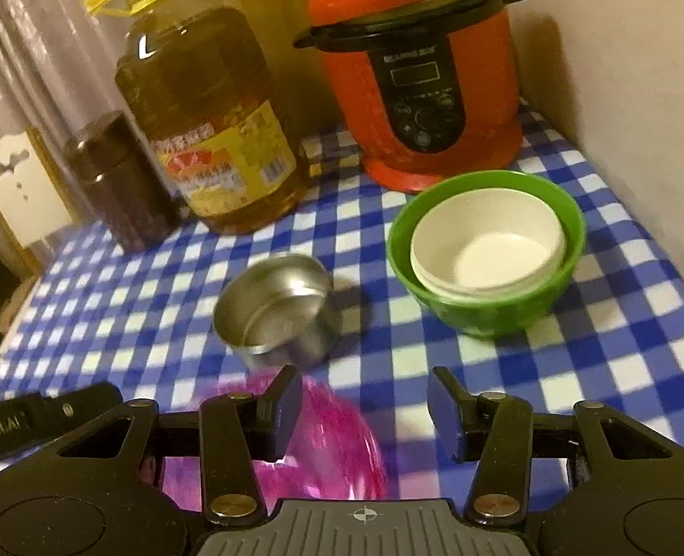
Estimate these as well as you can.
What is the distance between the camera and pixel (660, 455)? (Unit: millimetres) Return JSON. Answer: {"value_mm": 63}
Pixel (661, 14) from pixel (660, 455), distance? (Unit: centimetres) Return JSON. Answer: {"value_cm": 32.6}
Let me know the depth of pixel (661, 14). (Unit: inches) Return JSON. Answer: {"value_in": 8.7}
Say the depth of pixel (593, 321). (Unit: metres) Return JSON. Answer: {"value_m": 0.313}
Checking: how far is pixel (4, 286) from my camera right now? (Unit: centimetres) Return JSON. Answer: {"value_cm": 193.2}
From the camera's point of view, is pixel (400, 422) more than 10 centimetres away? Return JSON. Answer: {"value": true}
